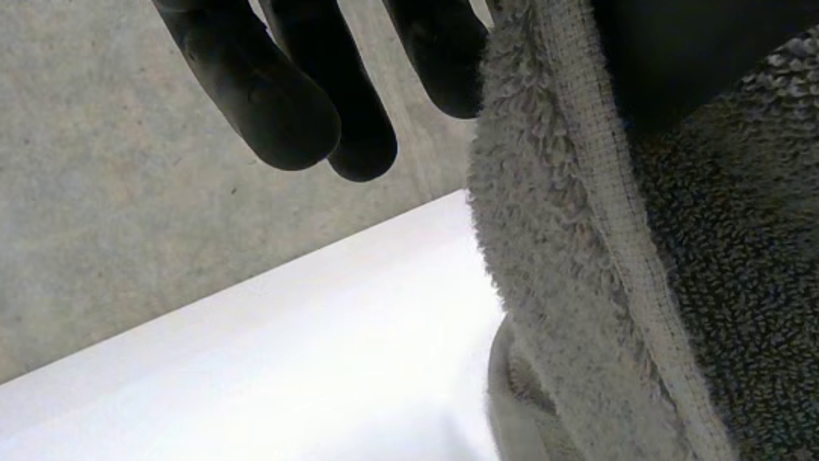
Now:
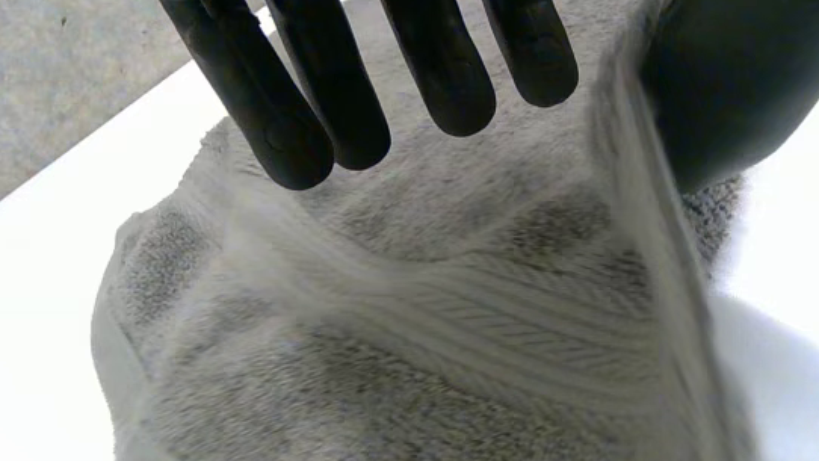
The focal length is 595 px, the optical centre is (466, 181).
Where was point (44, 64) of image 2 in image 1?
[204, 223]
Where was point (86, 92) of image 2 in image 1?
[228, 255]
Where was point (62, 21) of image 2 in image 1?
[233, 191]
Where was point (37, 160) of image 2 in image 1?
[164, 305]
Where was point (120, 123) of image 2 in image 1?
[245, 294]
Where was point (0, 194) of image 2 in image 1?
[123, 327]
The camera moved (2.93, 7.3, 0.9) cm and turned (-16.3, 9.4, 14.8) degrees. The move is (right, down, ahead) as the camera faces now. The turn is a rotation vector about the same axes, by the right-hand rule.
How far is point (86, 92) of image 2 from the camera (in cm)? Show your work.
Match in image 1: (228, 255)
Lens distortion: small
Corrected for the turn = (228, 255) rotated by (16.3, -9.4, -14.8) degrees = (117, 162)
Disparity in y = 162 - 92 = 70 px
Pixels from centre = 162 - 181 = -19 px
Depth = (focal length * move down - pixels from centre * move ahead) / disparity = (595 * 7.3 - (-19) * 0.9) / 70 = (4343.5 - (-17.1)) / 70 = 4360.6 / 70 = 62.3 cm
